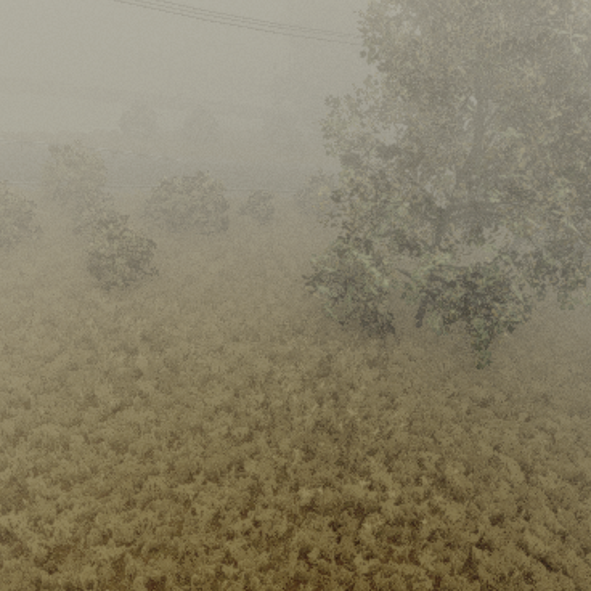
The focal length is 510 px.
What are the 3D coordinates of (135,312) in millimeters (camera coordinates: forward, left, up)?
(20189, 6141, -714)

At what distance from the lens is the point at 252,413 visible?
1584cm

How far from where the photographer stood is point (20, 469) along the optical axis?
12.8 meters

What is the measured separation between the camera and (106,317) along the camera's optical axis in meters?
19.6

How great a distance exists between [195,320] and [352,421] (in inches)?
308

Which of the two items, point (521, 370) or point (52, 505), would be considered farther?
point (521, 370)

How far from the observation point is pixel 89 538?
1143 centimetres

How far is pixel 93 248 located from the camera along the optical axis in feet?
69.7

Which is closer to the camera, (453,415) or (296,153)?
(453,415)

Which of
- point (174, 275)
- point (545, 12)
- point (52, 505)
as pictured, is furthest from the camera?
point (174, 275)

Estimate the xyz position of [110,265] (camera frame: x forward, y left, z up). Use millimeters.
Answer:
(20967, 7349, 1116)

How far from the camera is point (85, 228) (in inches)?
994

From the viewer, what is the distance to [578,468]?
50.4 feet

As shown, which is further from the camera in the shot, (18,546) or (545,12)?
(545,12)

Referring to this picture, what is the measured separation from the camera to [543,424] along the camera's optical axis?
17.5 meters

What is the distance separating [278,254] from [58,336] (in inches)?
484

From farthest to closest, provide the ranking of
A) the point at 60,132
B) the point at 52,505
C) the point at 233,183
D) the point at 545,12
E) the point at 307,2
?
the point at 307,2 → the point at 60,132 → the point at 233,183 → the point at 545,12 → the point at 52,505

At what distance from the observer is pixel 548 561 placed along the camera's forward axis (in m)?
12.5
